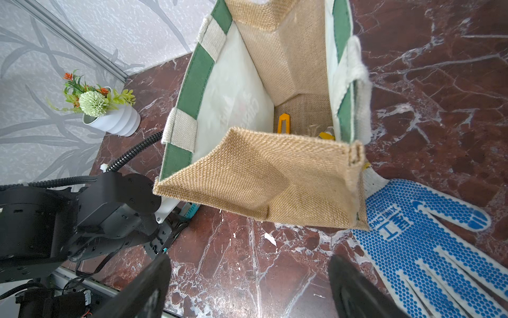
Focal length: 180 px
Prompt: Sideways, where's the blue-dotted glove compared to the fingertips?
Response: 9.2 inches to the right

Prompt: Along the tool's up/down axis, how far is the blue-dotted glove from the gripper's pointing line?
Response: 5.1 inches down

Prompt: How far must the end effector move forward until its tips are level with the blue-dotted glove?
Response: Roughly 3.6 inches

